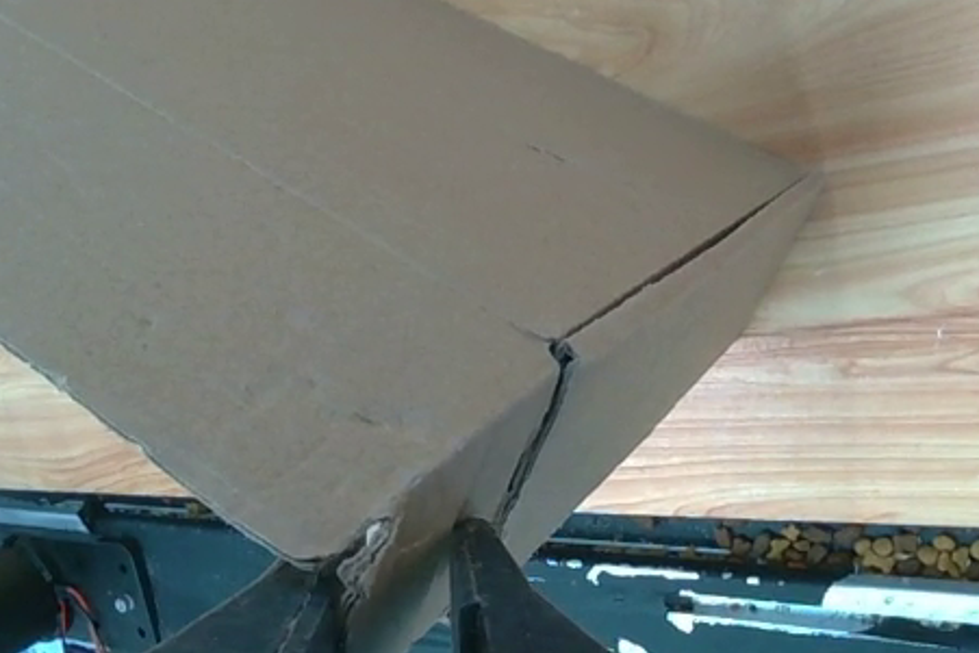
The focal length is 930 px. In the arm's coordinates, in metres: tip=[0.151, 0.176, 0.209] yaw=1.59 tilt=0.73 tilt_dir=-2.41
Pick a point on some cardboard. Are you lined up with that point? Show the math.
Cardboard: pixel (378, 261)
Where the gripper would land, going straight down: (733, 290)
Offset right in the image ≈ -0.010 m
Offset up in the image ≈ 0.039 m
Image right, in the arm's axes = (cos(yaw), sin(yaw)) = (cos(1.59), sin(1.59)) = (-0.019, 1.000)
Image up, in the arm's axes = (-sin(yaw), cos(yaw)) = (-1.000, -0.019)
Move = offset right × image right + offset up × image up = -0.010 × (-0.019, 1.000) + 0.039 × (-1.000, -0.019) = (-0.039, -0.011) m
New position = tip + move = (0.151, 0.176) + (-0.039, -0.011) = (0.112, 0.165) m
Length of the move = √((-0.039)² + (-0.011)²) = 0.041 m
Lined up (within 0.02 m)? 0.041 ≥ 0.02, so no
